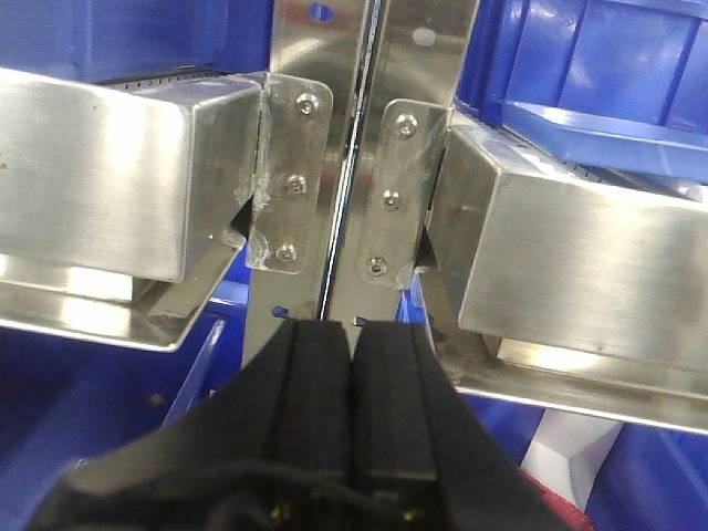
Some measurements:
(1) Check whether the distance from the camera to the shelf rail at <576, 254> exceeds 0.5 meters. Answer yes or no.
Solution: No.
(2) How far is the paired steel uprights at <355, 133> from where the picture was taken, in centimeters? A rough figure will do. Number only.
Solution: 33
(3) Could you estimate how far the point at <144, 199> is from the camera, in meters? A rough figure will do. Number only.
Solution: 0.20
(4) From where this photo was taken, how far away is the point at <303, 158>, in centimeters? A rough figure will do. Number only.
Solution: 33
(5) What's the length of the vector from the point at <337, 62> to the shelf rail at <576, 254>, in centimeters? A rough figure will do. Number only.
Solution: 17
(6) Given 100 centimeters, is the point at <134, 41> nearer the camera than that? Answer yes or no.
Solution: Yes.
